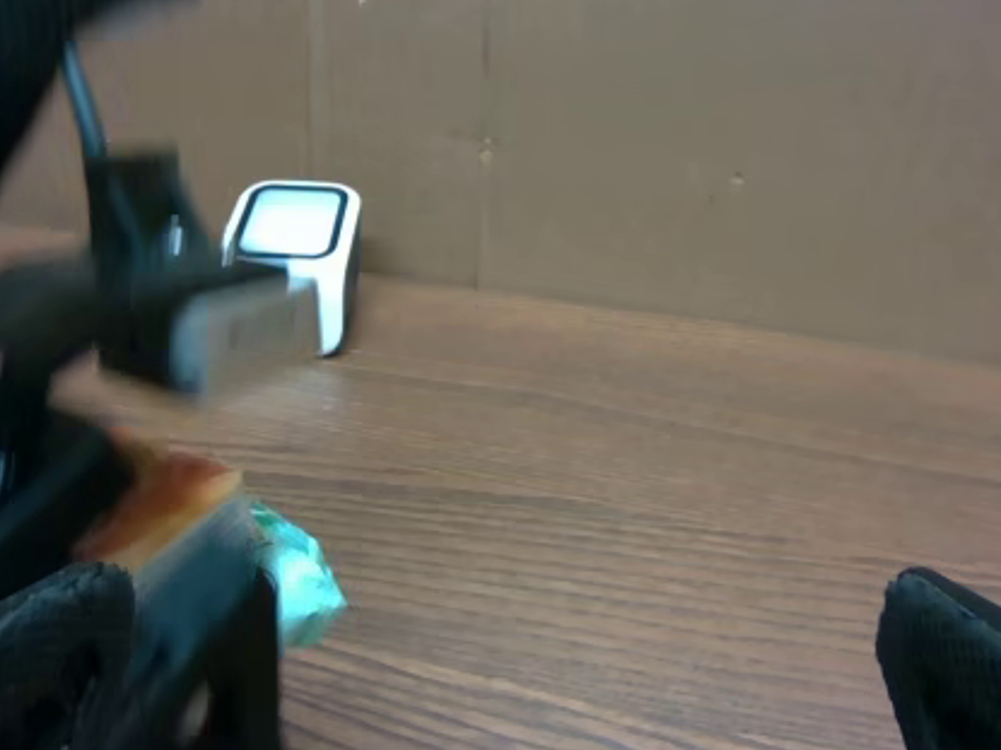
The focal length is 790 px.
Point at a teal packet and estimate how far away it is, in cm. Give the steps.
Pixel: (309, 596)
Edge pixels: (288, 521), (318, 640)
Size in pixels = √((318 − 288)² + (640 − 521)²) = 123 px
Physical size ≈ 3.3 cm
Depth = focal length × physical size / size in pixels = 790 × 3.3 / 123 = 21.2 cm
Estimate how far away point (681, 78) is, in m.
0.56
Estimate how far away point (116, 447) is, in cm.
14.2
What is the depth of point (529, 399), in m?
0.50
